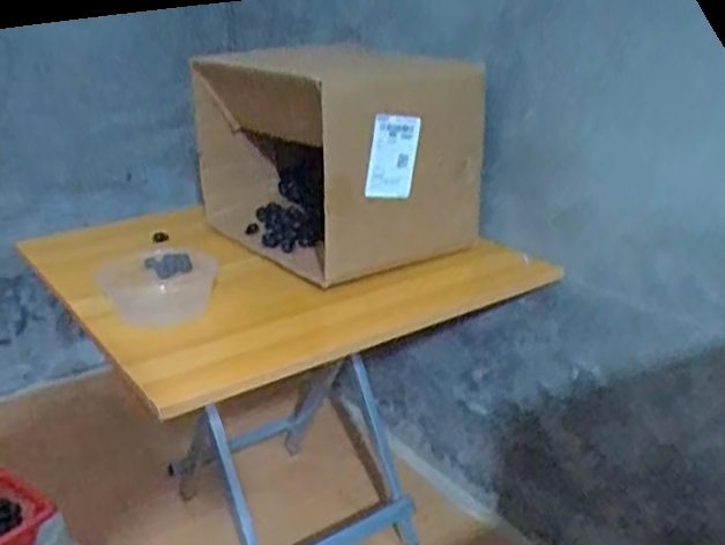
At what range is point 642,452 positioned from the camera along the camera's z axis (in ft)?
3.42

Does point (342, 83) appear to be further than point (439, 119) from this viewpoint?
No

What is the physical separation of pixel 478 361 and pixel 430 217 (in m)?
0.34

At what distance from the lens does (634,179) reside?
957 mm

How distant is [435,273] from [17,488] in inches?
22.72

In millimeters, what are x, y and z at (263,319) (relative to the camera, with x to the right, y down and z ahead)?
(-127, 60, 965)

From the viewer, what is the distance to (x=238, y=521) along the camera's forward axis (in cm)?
113.1

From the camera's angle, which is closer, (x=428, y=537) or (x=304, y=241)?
(x=304, y=241)

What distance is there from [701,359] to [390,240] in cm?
42.7

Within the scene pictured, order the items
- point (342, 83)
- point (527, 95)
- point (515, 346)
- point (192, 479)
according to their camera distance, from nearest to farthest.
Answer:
point (342, 83)
point (527, 95)
point (515, 346)
point (192, 479)

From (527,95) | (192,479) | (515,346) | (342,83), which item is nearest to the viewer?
(342,83)

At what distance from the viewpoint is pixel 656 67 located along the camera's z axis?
89.9 cm

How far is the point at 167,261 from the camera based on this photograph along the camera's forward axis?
1109 mm

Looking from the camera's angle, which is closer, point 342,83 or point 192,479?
point 342,83

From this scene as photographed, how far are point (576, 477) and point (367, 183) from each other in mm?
569

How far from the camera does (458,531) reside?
1.29 metres

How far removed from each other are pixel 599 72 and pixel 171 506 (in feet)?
3.35

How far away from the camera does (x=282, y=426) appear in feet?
4.95

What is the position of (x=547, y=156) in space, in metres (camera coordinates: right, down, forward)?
(0.258, -0.162, 1.047)

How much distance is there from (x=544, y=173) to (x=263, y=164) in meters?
0.49

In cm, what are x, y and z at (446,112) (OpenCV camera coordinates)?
(11.8, -22.5, 105.7)

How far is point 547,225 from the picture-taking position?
109.8 centimetres

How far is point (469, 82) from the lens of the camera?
1077 mm
